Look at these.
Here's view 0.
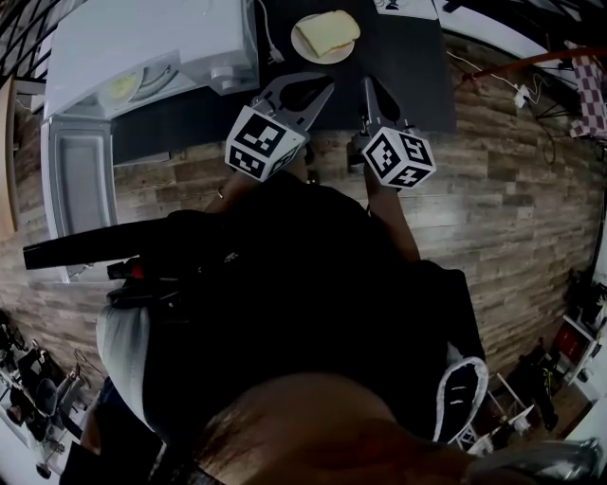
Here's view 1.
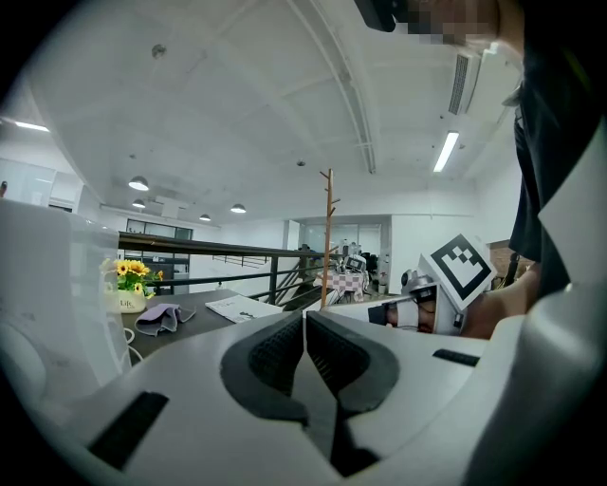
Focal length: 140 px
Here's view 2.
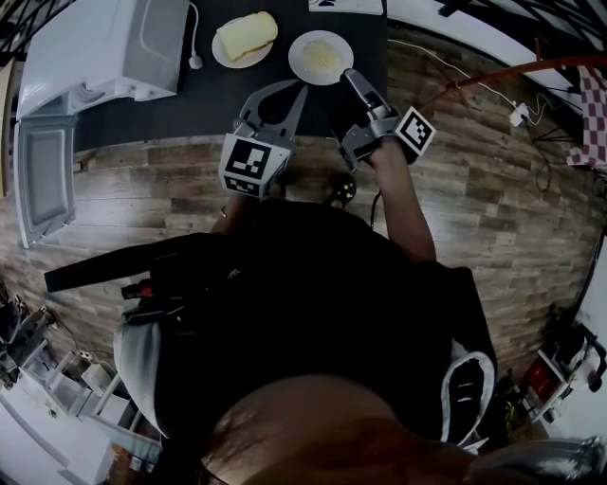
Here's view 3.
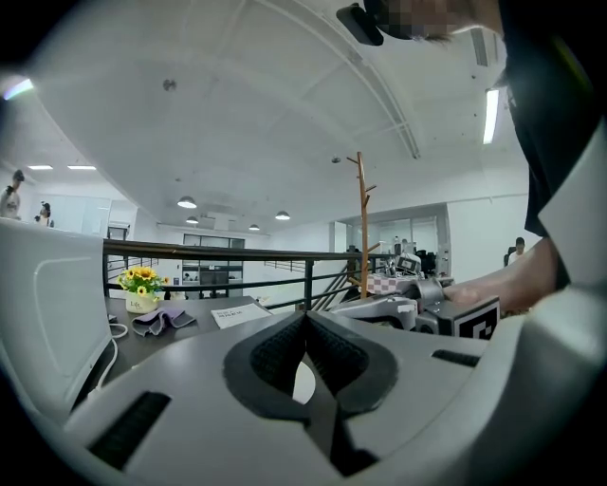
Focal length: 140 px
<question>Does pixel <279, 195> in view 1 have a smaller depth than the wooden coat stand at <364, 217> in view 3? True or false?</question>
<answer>False</answer>
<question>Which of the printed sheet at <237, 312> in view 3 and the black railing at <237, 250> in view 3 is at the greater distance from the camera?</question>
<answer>black railing</answer>
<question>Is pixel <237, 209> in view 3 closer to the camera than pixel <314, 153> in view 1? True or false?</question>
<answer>False</answer>
